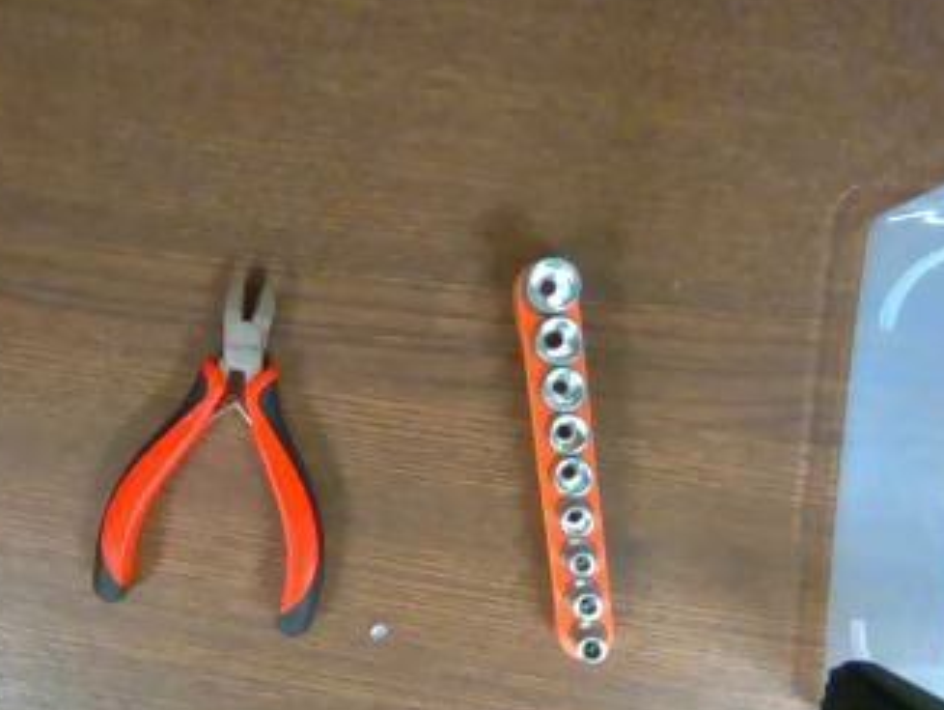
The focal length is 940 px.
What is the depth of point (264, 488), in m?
0.298
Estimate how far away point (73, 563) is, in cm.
30.1
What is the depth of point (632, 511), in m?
0.292
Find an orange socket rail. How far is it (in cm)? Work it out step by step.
Pixel: (551, 328)
Opposite edges: (542, 259), (588, 662)
Size in pixels = sqrt((588 - 542)^2 + (662 - 259)^2) = 406 px
True size ≈ 12.1 cm
Depth = focal length * true size / size in pixels = 940 * 12.1 / 406 = 28.0 cm
